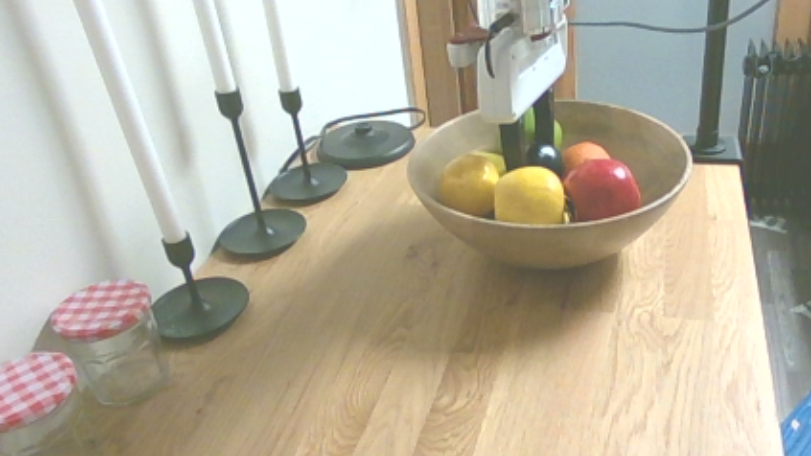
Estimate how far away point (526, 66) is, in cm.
76.3
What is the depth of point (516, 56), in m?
0.728
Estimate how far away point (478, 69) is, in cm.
72.1
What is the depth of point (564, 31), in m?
0.859
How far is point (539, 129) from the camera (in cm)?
87.7
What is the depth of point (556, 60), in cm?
84.7
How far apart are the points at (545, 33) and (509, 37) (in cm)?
5.4
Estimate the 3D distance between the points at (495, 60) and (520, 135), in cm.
9.4
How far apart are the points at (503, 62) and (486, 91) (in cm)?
3.3
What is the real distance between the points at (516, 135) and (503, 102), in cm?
6.3
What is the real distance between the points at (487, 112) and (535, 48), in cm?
10.3
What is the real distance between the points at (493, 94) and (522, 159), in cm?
9.7
